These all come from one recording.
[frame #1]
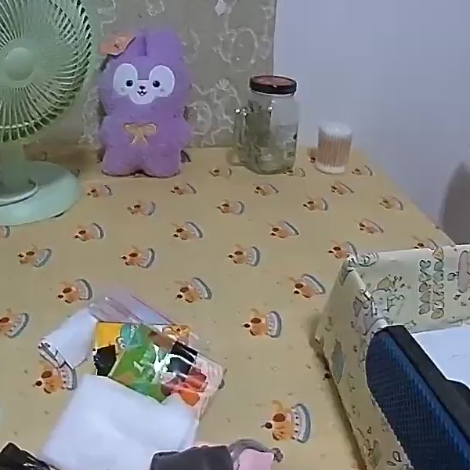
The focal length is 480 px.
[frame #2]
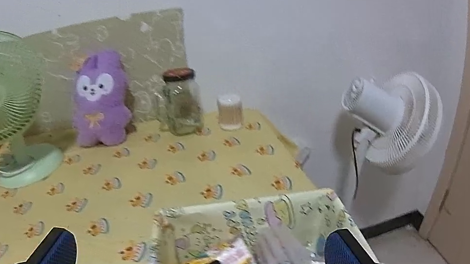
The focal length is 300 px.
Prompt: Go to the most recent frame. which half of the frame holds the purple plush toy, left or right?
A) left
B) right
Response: A) left

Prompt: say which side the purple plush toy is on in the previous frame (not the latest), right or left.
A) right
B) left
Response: B) left

